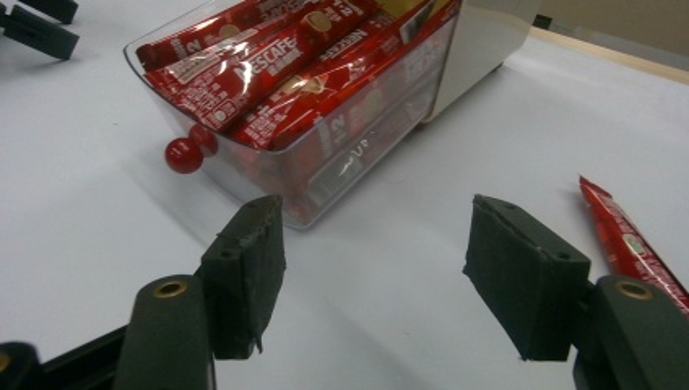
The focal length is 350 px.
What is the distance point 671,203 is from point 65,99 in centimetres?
40.0

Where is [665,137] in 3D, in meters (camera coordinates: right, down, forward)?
(0.234, -0.042, 0.256)

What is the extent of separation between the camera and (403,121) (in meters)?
0.19

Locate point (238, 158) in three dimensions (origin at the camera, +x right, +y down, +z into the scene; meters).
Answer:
(-0.044, -0.015, 0.147)

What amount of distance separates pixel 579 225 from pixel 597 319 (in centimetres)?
15.5

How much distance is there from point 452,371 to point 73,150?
240 millimetres

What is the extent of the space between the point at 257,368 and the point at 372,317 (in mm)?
51

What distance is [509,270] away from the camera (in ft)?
0.26

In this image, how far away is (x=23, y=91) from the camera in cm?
25.0

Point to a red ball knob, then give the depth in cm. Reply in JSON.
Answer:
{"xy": [184, 156], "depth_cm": 16.3}

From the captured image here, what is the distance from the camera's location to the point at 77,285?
0.507 ft

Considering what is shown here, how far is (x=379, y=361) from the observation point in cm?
14.0

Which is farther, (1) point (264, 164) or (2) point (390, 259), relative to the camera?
(2) point (390, 259)

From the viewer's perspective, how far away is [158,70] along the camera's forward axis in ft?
0.58

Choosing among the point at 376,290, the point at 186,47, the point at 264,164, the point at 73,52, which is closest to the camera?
the point at 264,164

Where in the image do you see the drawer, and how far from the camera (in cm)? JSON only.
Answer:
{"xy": [358, 155], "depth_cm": 17.9}

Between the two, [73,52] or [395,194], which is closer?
[395,194]

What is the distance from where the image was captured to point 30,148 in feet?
0.69

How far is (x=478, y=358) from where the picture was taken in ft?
0.47
